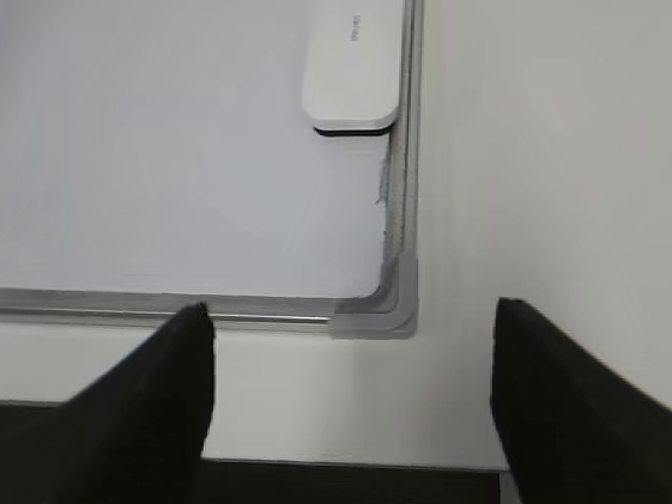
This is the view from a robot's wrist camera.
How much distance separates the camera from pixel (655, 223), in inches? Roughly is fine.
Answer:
13 in.
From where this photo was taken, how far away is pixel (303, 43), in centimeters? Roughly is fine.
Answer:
41 cm.
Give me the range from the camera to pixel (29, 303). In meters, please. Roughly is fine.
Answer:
0.34 m.
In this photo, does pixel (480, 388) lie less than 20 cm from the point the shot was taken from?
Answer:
No.
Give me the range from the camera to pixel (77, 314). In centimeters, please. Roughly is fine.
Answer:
33 cm.
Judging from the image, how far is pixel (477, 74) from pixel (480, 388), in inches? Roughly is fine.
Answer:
8 in.
